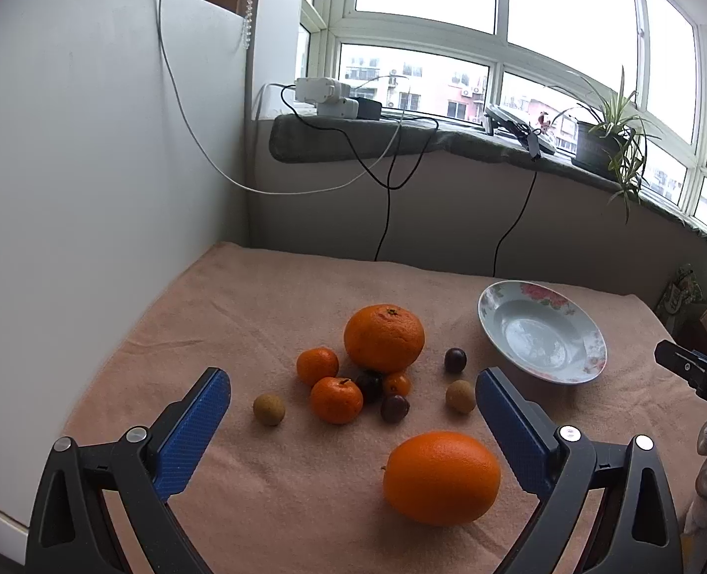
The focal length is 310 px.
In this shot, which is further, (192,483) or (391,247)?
(391,247)

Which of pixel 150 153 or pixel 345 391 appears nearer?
pixel 345 391

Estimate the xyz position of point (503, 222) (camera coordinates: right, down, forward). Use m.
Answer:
(0.289, -0.124, 0.529)

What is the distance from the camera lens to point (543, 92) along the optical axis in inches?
37.82

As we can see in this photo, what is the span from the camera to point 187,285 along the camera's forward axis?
1.161 ft

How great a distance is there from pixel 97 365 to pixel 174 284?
0.520 feet

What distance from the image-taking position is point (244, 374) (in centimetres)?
26.1

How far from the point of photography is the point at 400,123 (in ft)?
1.55

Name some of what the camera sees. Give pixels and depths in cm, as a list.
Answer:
- pink cloth (260,310): 33.7 cm
- large rough-skinned orange (384,338): 25.1 cm

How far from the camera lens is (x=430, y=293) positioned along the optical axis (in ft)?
1.28

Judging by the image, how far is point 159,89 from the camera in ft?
0.76

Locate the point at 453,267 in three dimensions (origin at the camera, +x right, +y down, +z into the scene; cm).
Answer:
(20.1, -3.9, 58.7)

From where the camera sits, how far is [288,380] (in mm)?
262

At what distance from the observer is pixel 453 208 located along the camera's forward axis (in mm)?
525

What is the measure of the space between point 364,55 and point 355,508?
1.40 m

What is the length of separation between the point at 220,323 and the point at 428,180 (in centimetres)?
40.8

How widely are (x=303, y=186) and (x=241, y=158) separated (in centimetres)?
13.1

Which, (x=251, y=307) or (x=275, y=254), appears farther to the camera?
(x=275, y=254)
